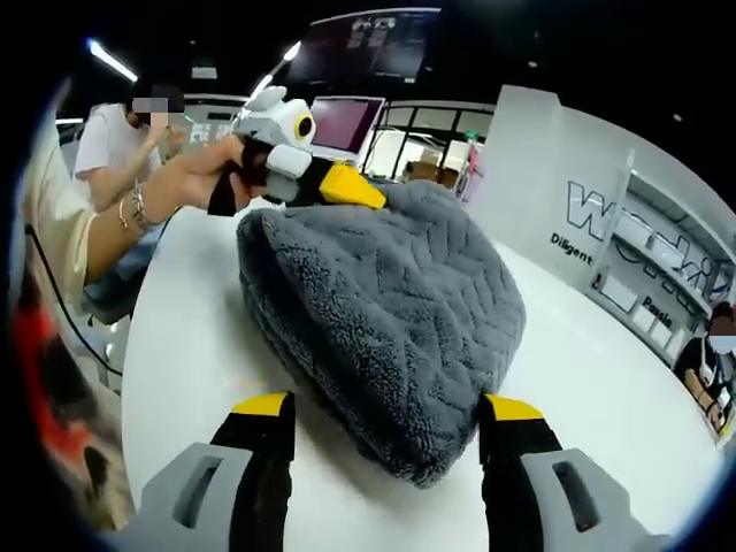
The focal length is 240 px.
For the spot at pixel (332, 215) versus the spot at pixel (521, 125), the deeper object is the spot at pixel (521, 125).
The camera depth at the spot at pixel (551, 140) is 1.8 m.
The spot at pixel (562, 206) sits 1.9 m from the camera.
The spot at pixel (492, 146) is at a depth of 2.2 m.
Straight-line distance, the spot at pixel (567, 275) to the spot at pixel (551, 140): 1.5 m.
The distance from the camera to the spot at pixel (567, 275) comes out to 2.0 m.
